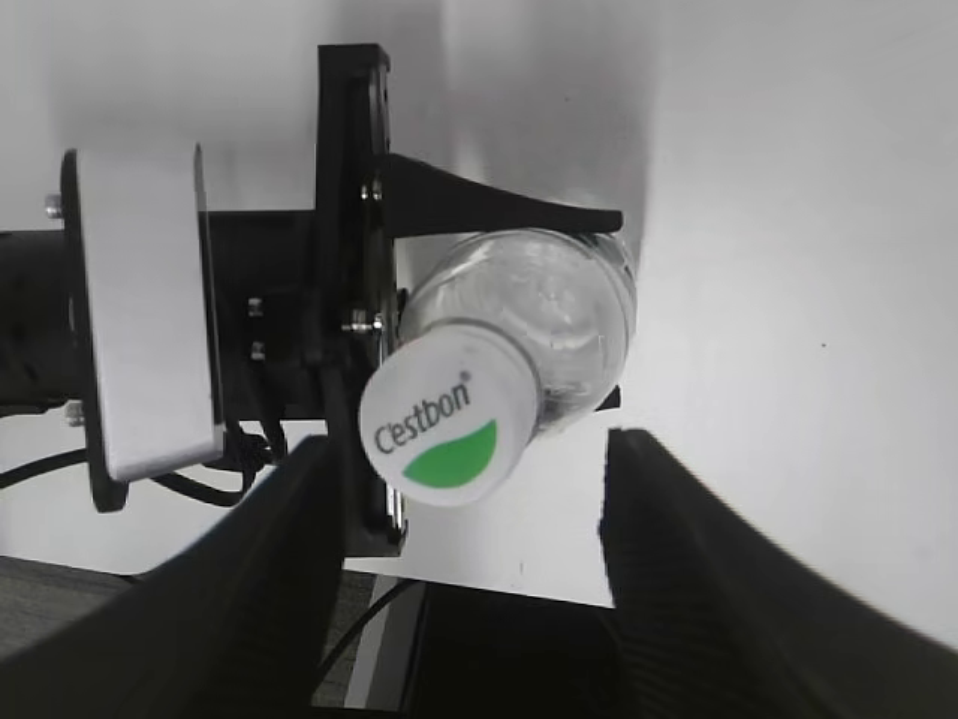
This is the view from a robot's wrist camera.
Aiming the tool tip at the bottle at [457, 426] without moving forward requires 3 mm left and 1 mm up.
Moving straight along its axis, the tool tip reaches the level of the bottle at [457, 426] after 17 mm.
